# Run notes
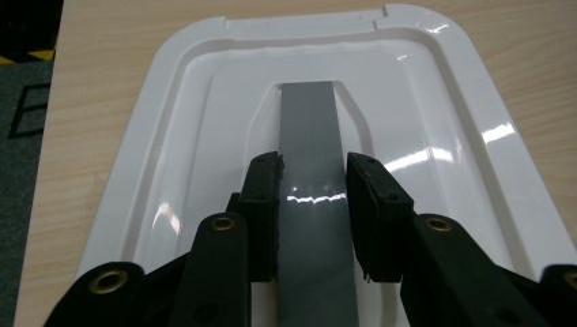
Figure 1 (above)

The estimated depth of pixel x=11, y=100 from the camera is 38.2 inches.
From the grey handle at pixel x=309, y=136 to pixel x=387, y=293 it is 2.9 inches.
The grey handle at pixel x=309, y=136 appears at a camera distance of 5.4 inches.
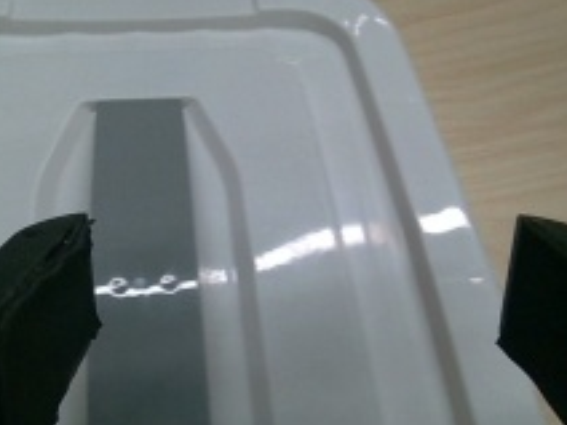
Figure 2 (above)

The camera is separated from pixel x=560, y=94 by 8.0 inches.
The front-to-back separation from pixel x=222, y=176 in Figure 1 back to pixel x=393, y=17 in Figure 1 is 2.3 inches.
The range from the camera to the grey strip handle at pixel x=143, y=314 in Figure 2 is 5.5 inches.
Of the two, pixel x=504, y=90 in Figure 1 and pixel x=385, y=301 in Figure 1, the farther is pixel x=504, y=90 in Figure 1.
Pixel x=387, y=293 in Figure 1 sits 4.6 inches from the camera.
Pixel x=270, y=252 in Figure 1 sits 3.1 inches from the camera.
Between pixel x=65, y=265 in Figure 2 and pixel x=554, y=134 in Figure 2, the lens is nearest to pixel x=65, y=265 in Figure 2.
